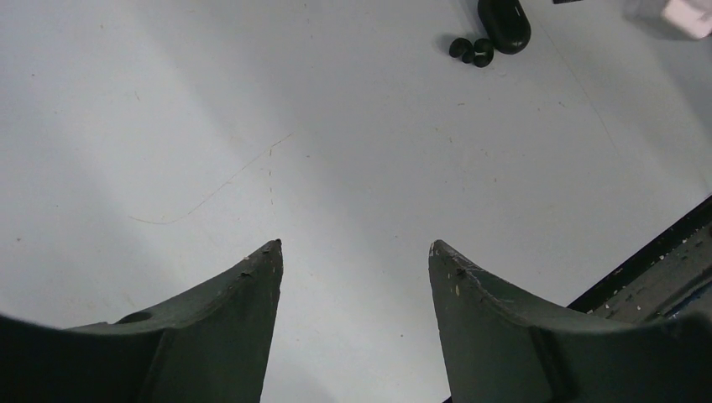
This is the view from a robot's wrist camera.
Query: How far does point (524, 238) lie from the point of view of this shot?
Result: ~37.6 cm
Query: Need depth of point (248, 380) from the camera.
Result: ~10.5 cm
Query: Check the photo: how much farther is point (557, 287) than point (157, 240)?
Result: ~5.3 cm
